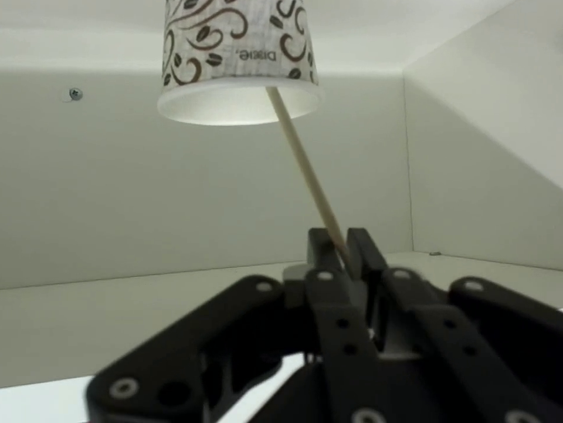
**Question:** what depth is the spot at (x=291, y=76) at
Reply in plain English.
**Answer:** It's about 7.6 inches away.

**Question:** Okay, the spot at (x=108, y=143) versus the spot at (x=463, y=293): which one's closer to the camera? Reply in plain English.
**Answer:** That's the spot at (x=463, y=293).

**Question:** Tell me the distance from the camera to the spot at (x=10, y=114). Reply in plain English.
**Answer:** It's about 16.8 inches away.

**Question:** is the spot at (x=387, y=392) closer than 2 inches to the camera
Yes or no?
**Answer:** No

